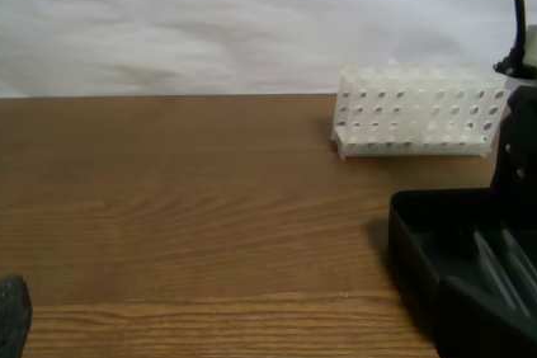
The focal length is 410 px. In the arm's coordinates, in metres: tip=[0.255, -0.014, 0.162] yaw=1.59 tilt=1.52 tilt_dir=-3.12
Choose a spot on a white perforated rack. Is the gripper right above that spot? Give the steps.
White perforated rack: at (411, 111)
Going straight down, the gripper lands: below the picture
Error right in the picture ≈ 0.194 m
Error up in the picture ≈ 0.359 m
Picture right, in the arm's axes = (cos(yaw), sin(yaw)) = (cos(1.59), sin(1.59)) = (-0.019, 1.000)
Picture up, in the arm's axes = (-sin(yaw), cos(yaw)) = (-1.000, -0.019)
Move = error right × picture right + error up × picture up = 0.194 × (-0.019, 1.000) + 0.359 × (-1.000, -0.019) = (-0.363, 0.187) m
New position = tip + move = (0.255, -0.014) + (-0.363, 0.187) = (-0.108, 0.173) m
Length of the move = √((-0.363)² + 0.187²) = 0.408 m
Lined up (within 0.02 m)? 0.408 ≥ 0.02, so no
